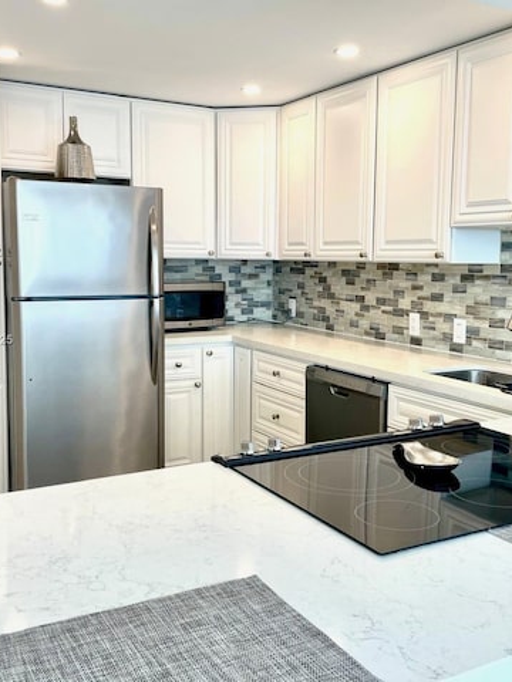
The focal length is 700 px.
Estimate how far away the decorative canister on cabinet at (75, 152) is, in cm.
335.9
